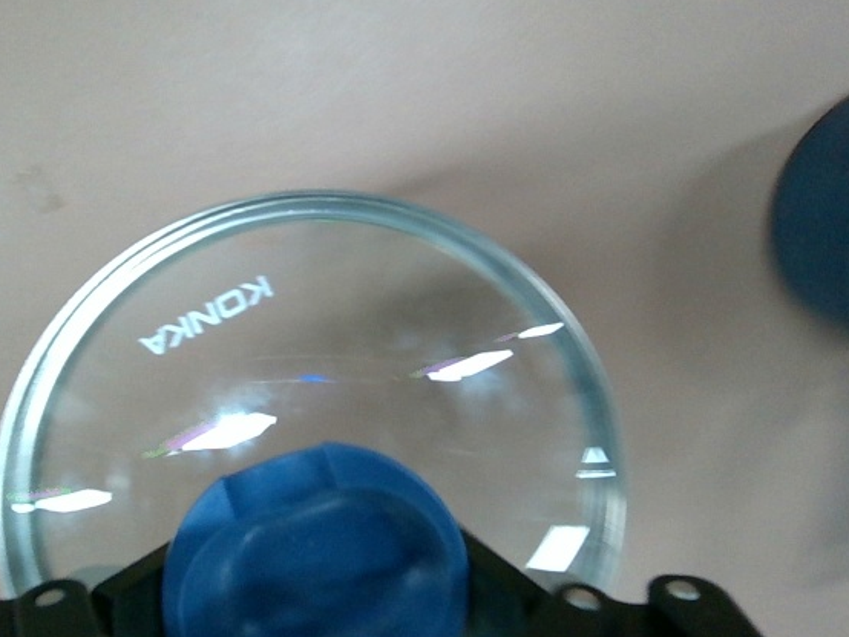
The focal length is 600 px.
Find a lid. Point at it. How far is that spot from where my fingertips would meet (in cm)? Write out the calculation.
Where the fingertips would meet: pixel (335, 517), depth: about 16.4 cm
Lid: pixel (273, 325), depth: about 17.3 cm
Ahead = object depth - fingertip depth = 17.3 - 16.4 = 0.9 cm
Right of the fingertips: about -1.9 cm
Down from the fingertips: about -5.3 cm
Straight-line distance = sqrt(ahead^2 + right^2 + down^2) = sqrt(0.9^2 + (-1.9)^2 + (-5.3)^2) = 5.7 cm
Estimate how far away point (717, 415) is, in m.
0.401
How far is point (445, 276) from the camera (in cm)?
17.2
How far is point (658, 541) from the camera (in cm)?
43.2
